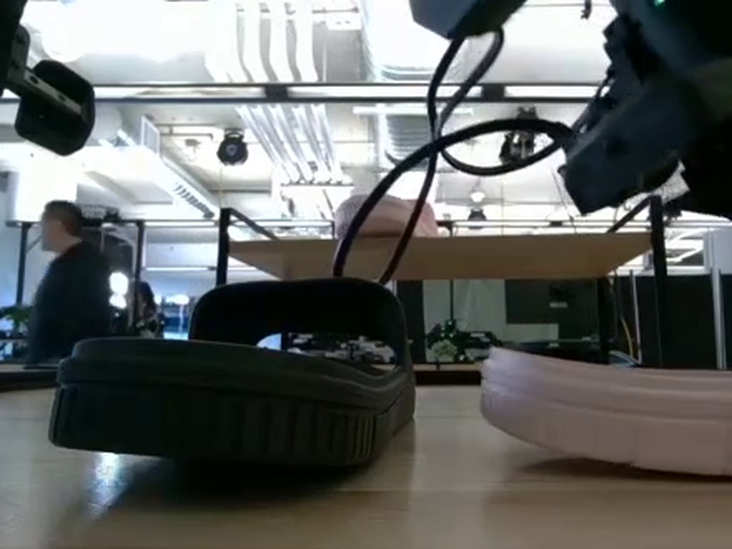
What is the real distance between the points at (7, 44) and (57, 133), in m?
0.069
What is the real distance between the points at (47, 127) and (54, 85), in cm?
5.5
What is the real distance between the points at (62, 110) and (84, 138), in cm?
2.8
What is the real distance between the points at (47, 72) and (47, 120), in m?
0.055
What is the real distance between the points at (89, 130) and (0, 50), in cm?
8.1
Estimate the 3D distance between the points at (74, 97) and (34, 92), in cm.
4.3
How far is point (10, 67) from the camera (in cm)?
35.7
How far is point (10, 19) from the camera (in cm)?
32.7
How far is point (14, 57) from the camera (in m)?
0.362
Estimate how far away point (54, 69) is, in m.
0.407
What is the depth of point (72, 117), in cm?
41.4
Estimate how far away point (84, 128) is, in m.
0.408
